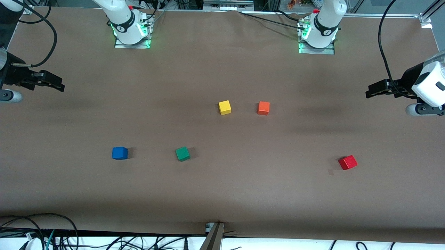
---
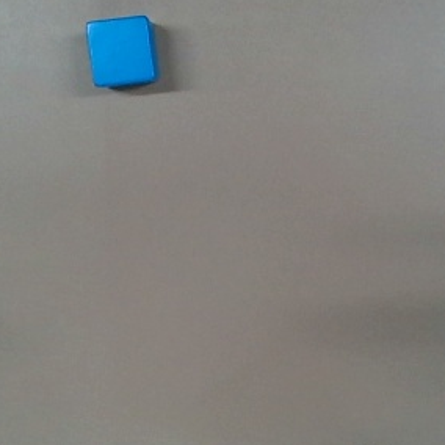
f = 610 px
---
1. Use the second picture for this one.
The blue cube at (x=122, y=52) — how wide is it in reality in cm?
5.3 cm
